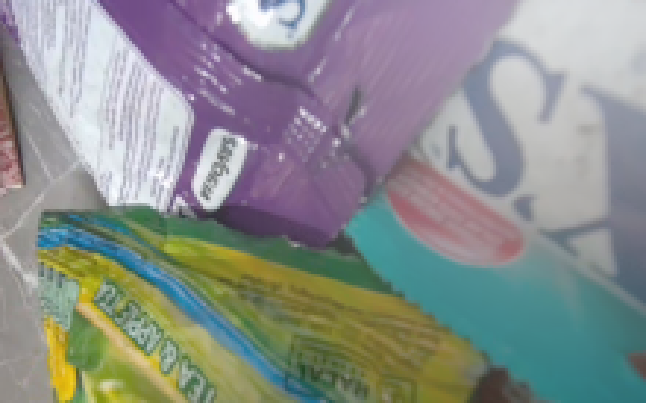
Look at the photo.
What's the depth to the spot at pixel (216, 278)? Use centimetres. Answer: 9.3
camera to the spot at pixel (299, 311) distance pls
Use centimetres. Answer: 8.5
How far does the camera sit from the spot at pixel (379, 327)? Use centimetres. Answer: 8.1
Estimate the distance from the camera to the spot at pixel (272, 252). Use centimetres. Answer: 9.4
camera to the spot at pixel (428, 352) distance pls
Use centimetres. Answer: 7.8
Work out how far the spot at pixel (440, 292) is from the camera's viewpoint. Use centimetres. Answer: 8.0
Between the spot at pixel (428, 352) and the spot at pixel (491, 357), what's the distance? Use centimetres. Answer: 0.9
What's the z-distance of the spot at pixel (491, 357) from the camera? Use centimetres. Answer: 7.3
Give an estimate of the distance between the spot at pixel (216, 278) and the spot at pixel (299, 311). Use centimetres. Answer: 1.9
